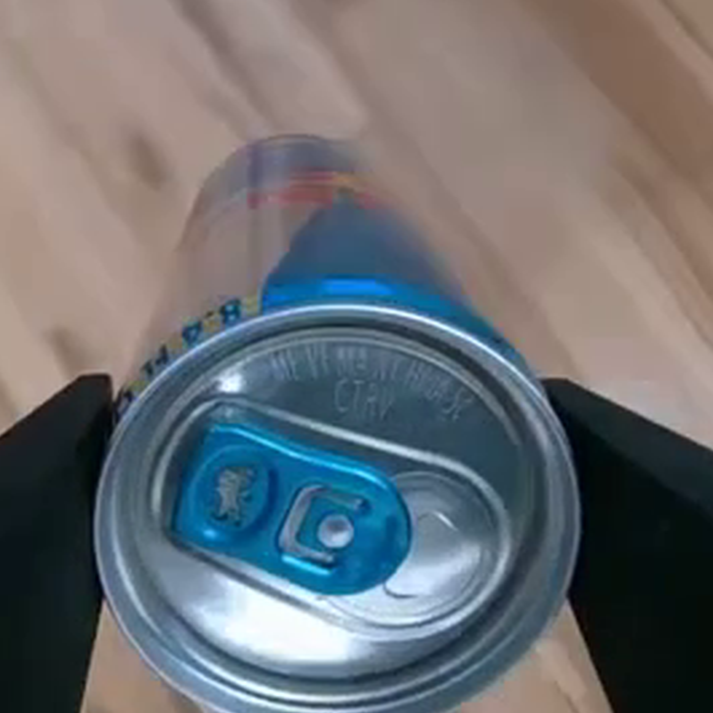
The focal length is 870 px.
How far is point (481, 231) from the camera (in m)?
0.412
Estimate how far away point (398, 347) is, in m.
0.087
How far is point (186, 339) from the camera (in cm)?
8.8
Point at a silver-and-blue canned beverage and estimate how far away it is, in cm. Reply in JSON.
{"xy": [339, 505], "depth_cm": 8.7}
